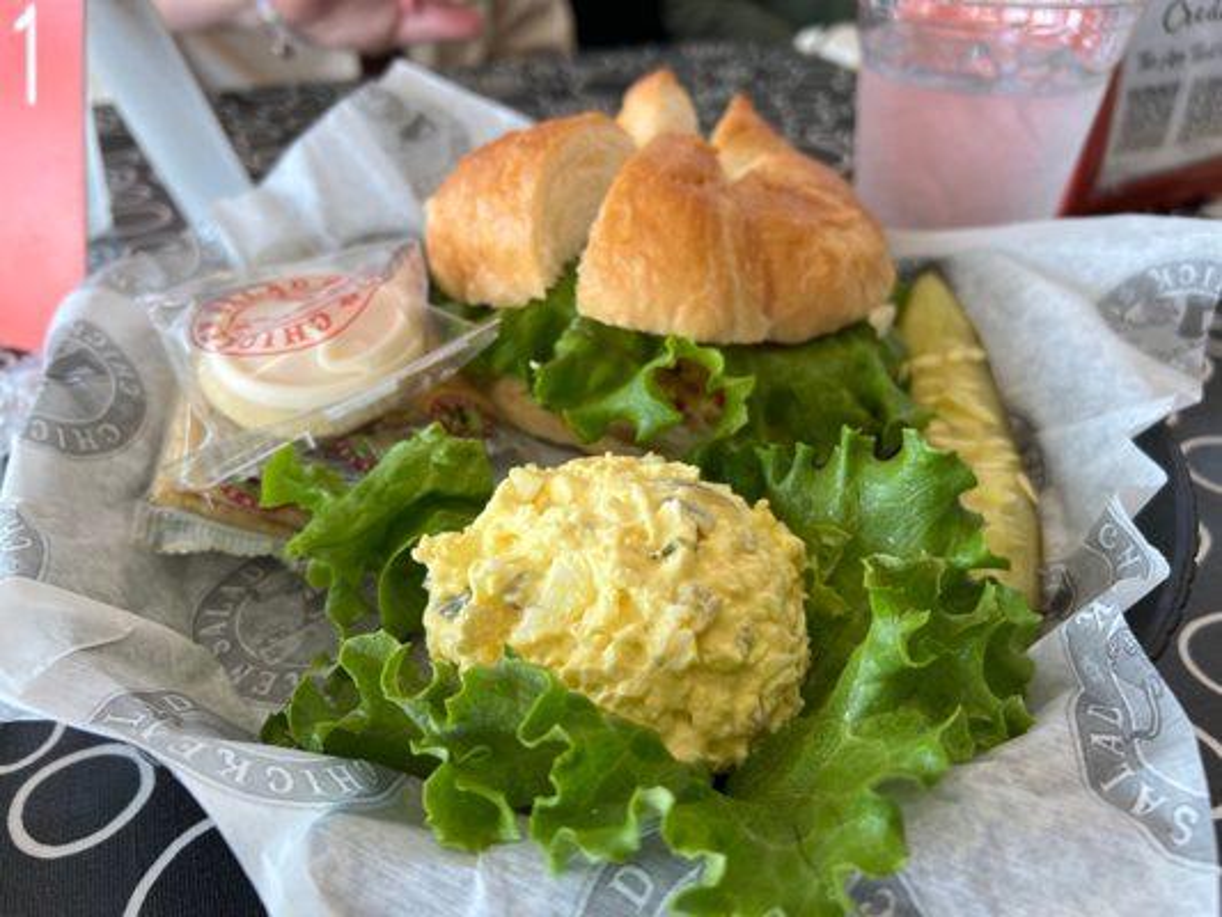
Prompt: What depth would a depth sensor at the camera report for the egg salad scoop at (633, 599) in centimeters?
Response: Approximately 34.7 cm

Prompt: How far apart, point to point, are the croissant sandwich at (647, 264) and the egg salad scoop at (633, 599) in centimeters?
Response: Approximately 11.1 cm

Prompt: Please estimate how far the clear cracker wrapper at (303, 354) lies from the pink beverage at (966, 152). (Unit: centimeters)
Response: Approximately 21.6 cm

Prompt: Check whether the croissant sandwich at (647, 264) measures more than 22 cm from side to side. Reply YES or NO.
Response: NO

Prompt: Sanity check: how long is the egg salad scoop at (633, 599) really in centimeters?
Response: Approximately 8.3 cm

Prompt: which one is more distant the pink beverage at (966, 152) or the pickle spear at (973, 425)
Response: The pink beverage

